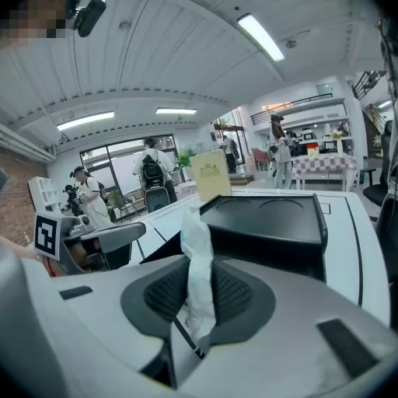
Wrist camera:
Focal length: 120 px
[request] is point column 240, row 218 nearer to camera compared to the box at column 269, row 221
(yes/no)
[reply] No.
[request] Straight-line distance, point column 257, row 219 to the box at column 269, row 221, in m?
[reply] Around 0.021 metres.
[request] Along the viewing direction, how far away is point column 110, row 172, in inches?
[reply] Somewhere near 139.6 inches.
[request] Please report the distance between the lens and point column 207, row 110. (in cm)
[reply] Depth: 353.5 centimetres.
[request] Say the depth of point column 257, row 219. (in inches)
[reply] The camera is 7.5 inches from point column 257, row 219.
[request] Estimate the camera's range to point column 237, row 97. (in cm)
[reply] Close to 300.5 centimetres.
